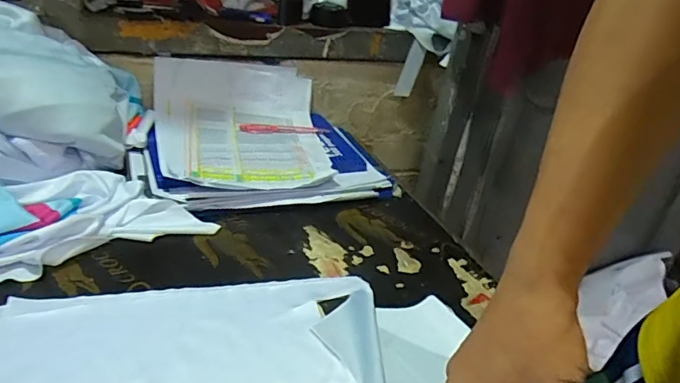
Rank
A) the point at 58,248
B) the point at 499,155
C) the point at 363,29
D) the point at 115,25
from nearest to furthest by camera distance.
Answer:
1. the point at 58,248
2. the point at 115,25
3. the point at 363,29
4. the point at 499,155

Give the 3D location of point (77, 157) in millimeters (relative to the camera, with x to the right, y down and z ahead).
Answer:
(-297, -38, 537)

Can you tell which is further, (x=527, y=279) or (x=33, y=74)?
(x=33, y=74)

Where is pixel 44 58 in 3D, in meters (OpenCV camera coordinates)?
(-0.323, -0.146, 0.514)

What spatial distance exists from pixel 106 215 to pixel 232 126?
25.8 cm

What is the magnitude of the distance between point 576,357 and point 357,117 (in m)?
0.61

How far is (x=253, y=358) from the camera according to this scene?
391 mm

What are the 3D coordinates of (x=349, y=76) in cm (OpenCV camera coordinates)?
(1.5, -18.9, 80.9)

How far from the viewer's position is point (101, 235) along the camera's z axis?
48.7 centimetres

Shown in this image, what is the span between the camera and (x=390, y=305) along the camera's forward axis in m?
0.47

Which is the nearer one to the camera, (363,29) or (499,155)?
(363,29)

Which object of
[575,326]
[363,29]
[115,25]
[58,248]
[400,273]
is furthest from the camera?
[363,29]

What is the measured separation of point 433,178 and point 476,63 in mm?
205

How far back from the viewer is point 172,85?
0.69 m

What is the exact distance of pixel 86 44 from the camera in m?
0.61

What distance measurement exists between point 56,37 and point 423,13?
1.773 ft

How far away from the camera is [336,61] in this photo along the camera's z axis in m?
0.78

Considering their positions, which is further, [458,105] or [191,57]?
[458,105]

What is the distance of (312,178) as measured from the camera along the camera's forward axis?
2.024ft

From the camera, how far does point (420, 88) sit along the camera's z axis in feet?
2.83

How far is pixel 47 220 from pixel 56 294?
8.1 centimetres

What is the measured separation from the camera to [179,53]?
2.217ft

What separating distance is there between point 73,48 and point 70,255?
26.7cm
